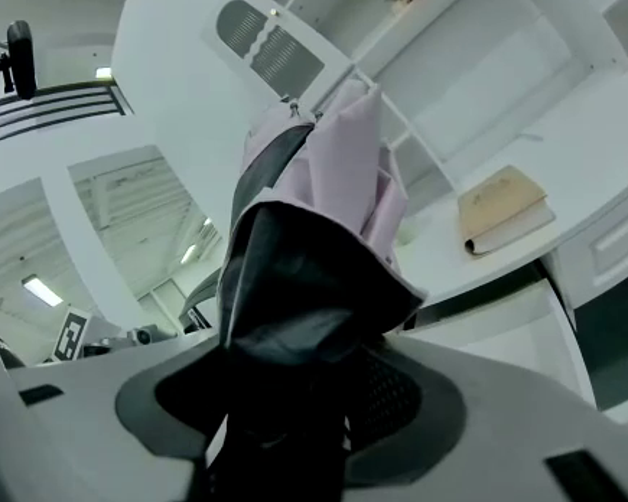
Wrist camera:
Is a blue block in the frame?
No.
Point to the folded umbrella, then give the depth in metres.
319,194, 0.090 m
